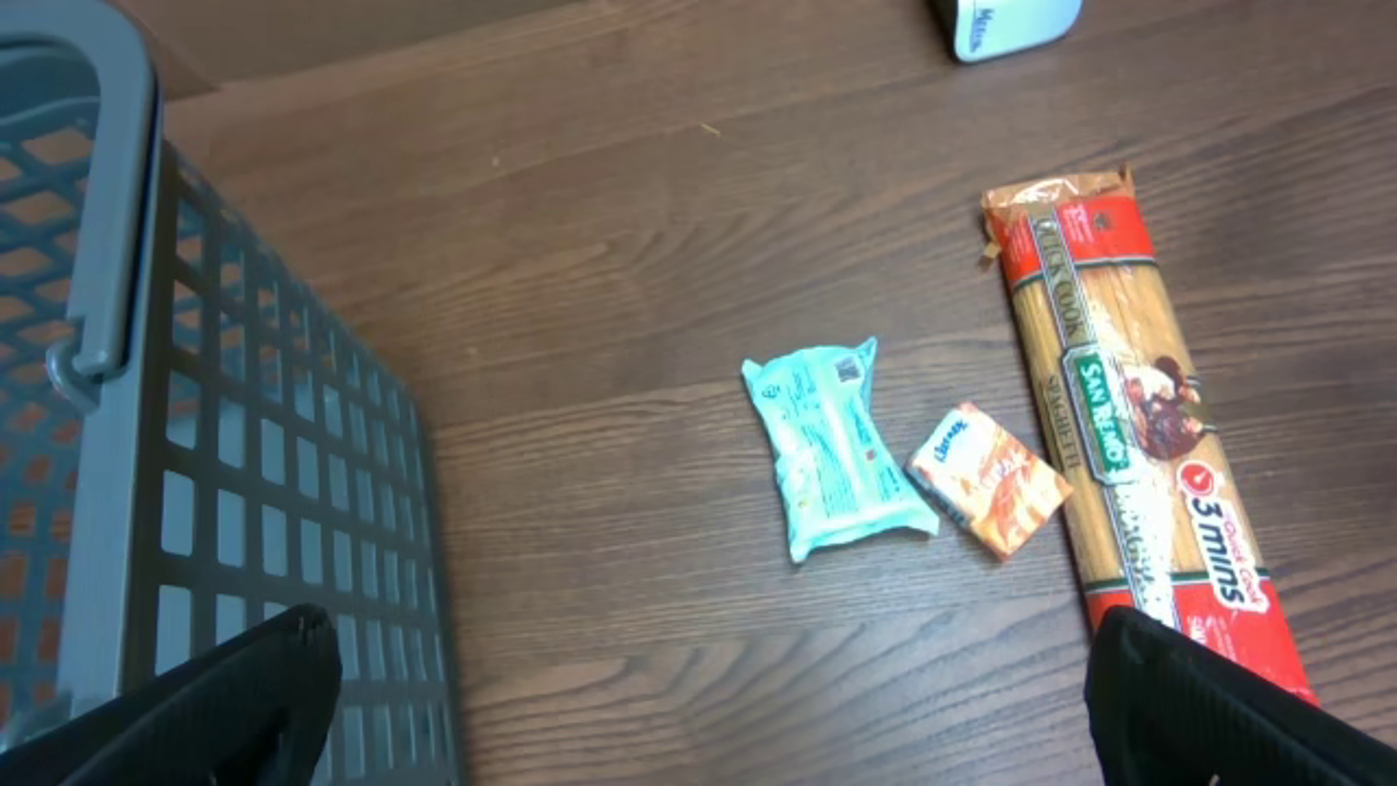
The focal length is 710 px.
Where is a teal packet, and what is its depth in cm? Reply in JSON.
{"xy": [852, 498], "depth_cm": 39.1}
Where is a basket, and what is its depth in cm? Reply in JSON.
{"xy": [215, 450], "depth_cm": 23.9}
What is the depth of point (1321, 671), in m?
0.352
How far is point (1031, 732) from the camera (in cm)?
36.2
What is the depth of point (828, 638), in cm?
39.4
